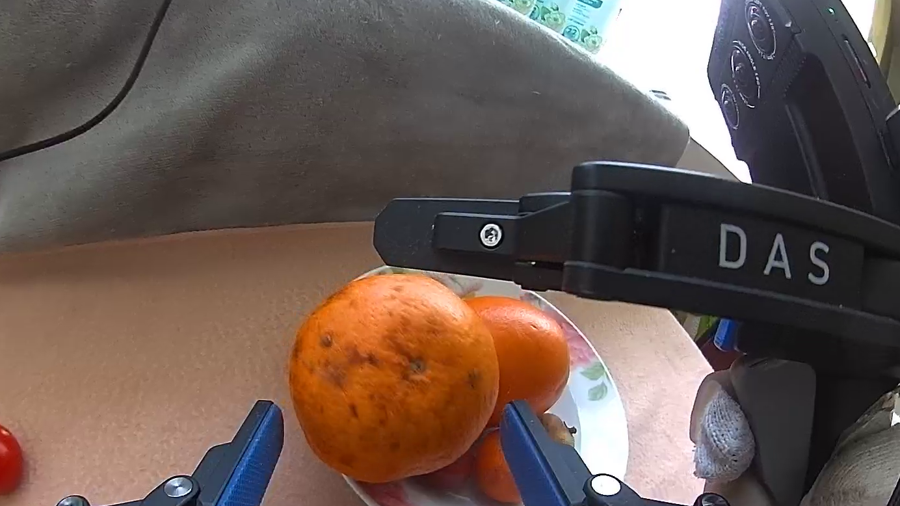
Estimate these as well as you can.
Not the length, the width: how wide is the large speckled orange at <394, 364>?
Somewhere near 67 millimeters.
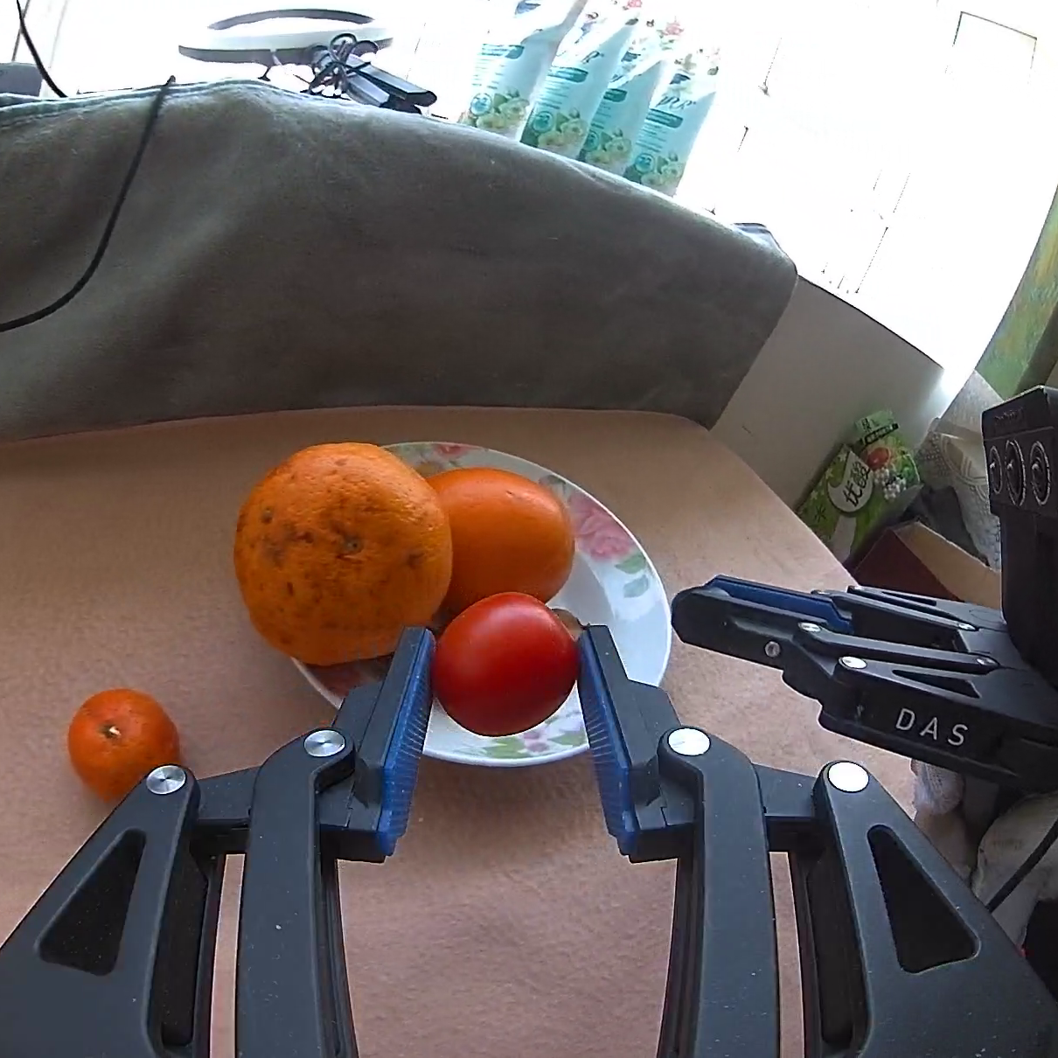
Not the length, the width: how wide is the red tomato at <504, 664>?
Somewhere near 31 millimeters.
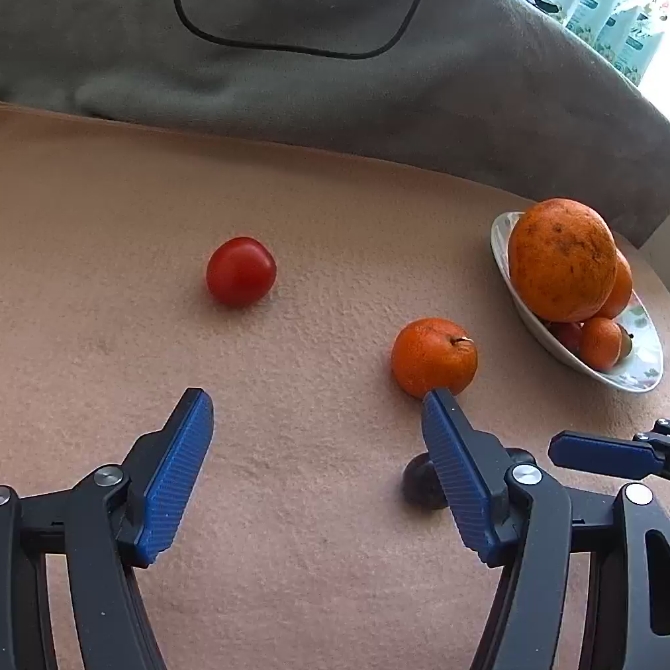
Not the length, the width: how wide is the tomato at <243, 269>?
Somewhere near 33 millimeters.
